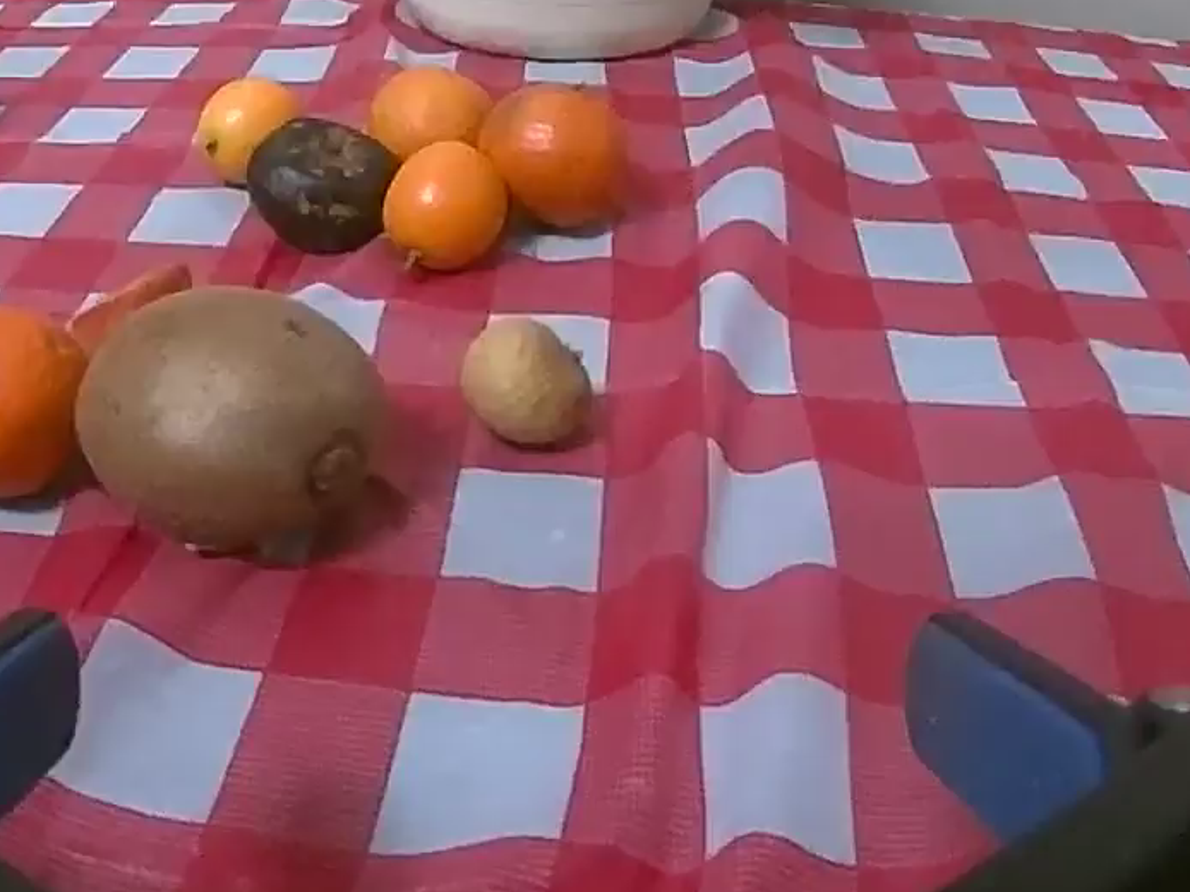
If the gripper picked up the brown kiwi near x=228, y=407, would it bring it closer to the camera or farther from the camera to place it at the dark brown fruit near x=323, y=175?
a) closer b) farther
b) farther
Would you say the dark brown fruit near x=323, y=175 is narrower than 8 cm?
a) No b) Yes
b) Yes
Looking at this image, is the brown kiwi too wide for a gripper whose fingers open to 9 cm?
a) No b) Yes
a) No
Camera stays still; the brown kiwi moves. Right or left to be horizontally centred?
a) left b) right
b) right
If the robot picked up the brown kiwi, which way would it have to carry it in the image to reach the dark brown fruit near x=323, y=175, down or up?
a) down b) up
b) up
